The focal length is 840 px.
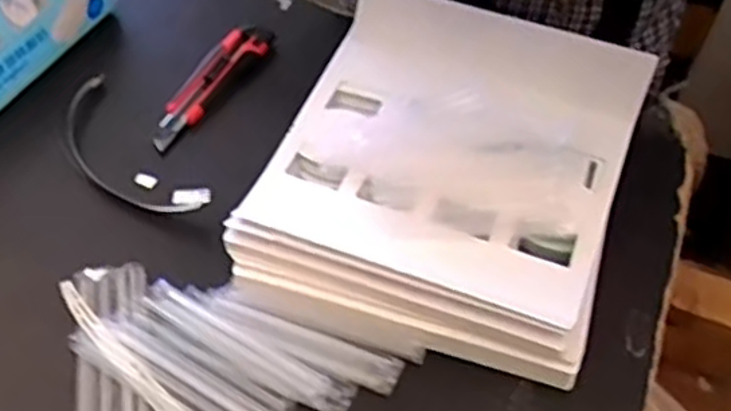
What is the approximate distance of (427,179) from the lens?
68.2 centimetres

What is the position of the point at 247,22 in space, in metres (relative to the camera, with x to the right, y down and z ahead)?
(-0.121, -0.189, 0.860)

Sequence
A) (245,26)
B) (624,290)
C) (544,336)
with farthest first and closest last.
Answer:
(245,26) > (624,290) > (544,336)

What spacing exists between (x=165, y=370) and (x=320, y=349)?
113 mm

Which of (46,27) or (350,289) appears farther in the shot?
(46,27)

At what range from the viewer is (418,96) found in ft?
2.47

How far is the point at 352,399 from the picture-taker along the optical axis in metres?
0.60

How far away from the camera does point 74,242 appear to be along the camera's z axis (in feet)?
2.28

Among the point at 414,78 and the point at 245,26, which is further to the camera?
the point at 245,26

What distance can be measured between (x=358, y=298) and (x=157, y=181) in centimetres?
22.1

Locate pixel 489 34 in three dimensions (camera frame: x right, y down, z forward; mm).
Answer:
(108, -149, 737)

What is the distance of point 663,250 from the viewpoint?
2.273 feet

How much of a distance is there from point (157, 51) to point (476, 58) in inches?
13.11

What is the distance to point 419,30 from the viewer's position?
0.75 m

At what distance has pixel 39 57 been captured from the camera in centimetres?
78.0

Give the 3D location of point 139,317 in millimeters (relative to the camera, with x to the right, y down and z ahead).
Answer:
(-170, 84, 621)

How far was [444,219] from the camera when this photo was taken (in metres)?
0.67

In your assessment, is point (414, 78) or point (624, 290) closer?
point (624, 290)

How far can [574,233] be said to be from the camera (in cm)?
67.1

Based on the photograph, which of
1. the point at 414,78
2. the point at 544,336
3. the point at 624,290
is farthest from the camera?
the point at 414,78

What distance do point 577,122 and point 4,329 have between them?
0.50m

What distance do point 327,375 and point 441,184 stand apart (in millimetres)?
183

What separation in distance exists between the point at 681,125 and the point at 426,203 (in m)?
0.28
